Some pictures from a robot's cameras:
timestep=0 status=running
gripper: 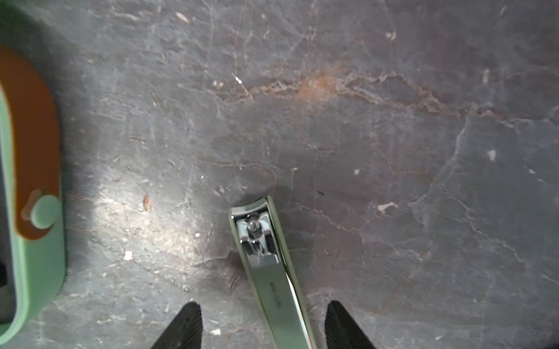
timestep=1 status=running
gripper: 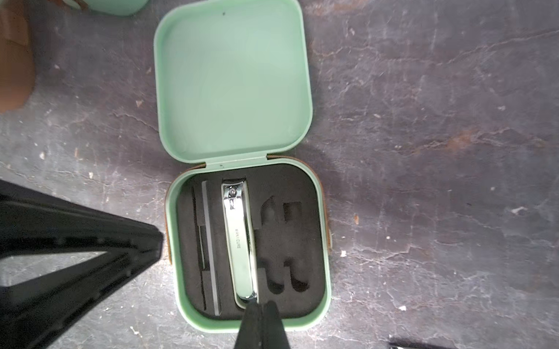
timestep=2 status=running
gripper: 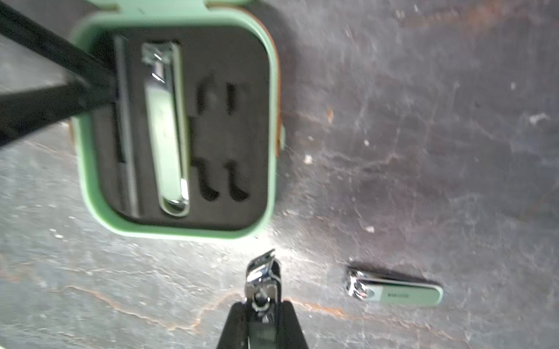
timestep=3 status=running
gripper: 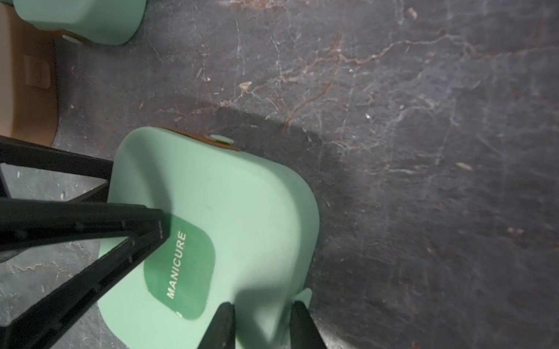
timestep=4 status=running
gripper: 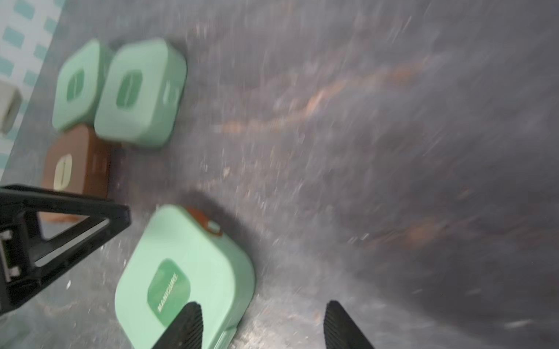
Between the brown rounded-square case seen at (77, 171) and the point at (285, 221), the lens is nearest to the point at (285, 221).
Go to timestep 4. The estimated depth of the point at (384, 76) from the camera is 188 millimetres.
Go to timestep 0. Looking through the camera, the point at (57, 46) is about 88 millimetres away.
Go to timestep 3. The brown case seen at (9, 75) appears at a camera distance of 173 millimetres.
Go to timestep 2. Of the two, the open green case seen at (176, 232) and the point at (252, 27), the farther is the open green case seen at (176, 232).
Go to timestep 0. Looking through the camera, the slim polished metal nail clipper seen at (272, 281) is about 107 millimetres away.
